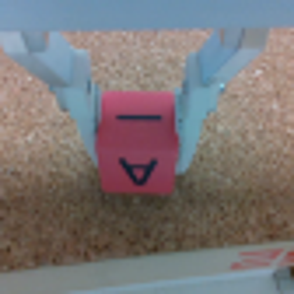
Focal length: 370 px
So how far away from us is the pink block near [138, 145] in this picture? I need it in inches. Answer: It's 6.6in away.
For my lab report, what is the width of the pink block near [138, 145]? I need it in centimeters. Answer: Around 3.5cm, I'd say.
